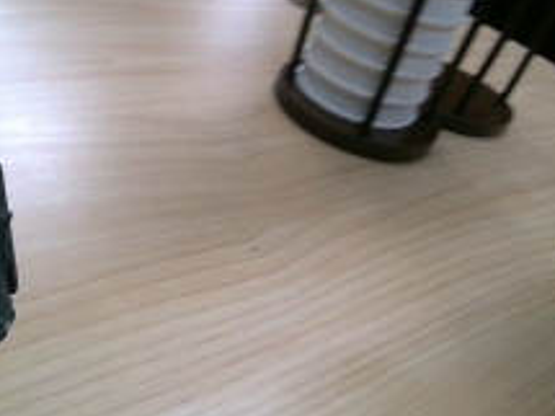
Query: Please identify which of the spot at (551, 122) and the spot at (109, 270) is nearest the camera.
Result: spot at (109, 270)
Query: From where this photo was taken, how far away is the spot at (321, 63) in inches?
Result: 12.8
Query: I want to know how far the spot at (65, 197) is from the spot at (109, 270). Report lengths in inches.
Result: 1.7
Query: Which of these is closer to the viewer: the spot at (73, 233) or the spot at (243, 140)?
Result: spot at (73, 233)
